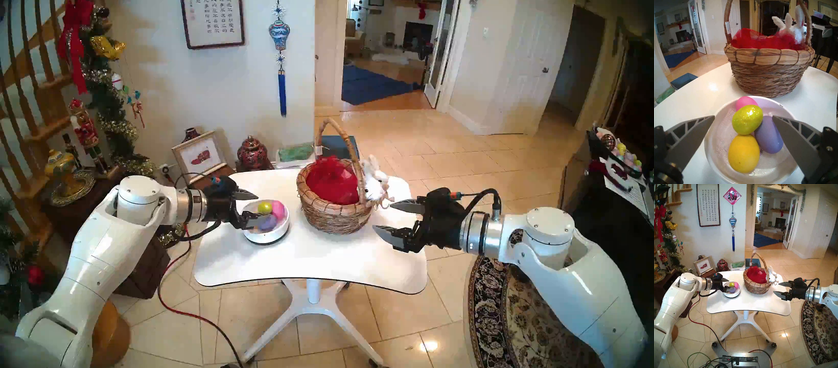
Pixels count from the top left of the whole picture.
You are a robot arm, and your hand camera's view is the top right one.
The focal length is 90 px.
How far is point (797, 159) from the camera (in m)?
0.064
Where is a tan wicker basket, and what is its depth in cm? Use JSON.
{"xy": [768, 76], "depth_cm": 18.9}
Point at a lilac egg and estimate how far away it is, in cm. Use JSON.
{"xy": [768, 136], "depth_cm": 11.2}
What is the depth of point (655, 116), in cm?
20.2
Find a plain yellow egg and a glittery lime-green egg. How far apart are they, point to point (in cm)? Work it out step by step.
Plain yellow egg: at (743, 153), depth ≈ 9.6 cm
Glittery lime-green egg: at (747, 119), depth ≈ 10.8 cm
Gap in the image plane ≈ 3.7 cm
Depth gap = 10.8 − 9.6 = 1.2 cm
Distance = √(gap in the image plane² + depth gap²) = √(3.7² + 1.2²) = 3.9 cm
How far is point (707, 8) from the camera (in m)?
2.248
